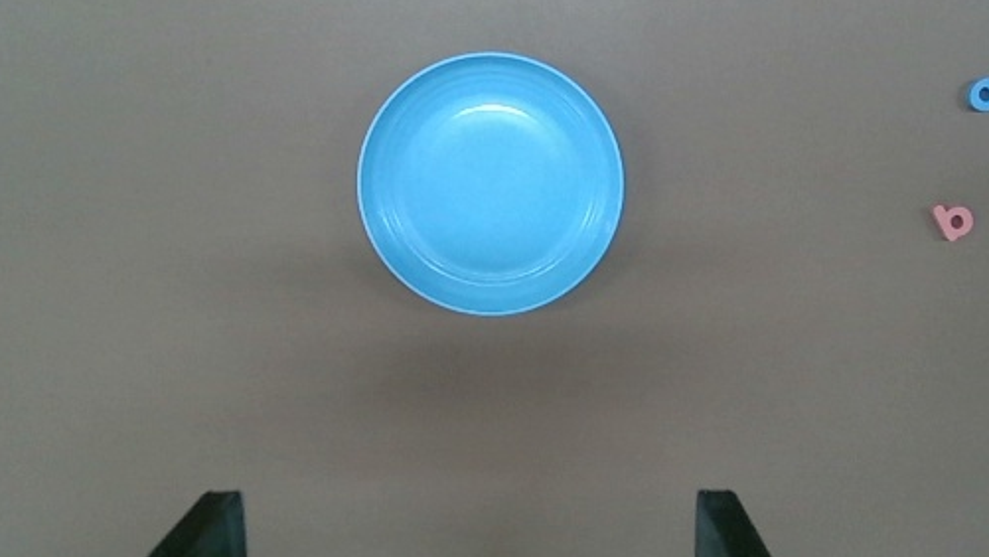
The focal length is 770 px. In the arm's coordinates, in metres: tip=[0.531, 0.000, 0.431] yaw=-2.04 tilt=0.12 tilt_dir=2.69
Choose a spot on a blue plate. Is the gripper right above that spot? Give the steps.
Blue plate: at (490, 174)
Going straight down, the gripper lands at: (505, 181)
Error right in the picture ≈ -0.012 m
Error up in the picture ≈ 0.005 m
Picture right, in the arm's axes = (cos(yaw), sin(yaw)) = (cos(-2.04), sin(-2.04)) = (-0.452, -0.892)
Picture up, in the arm's axes = (-sin(yaw), cos(yaw)) = (0.892, -0.452)
Move = error right × picture right + error up × picture up = -0.012 × (-0.452, -0.892) + 0.005 × (0.892, -0.452) = (0.010, 0.008) m
New position = tip + move = (0.531, 0.000) + (0.010, 0.008) = (0.541, 0.008) m
Distance to move = √(0.010² + 0.008²) = 0.013 m
Lined up (within 0.02 m)? 0.013 < 0.02, so yes
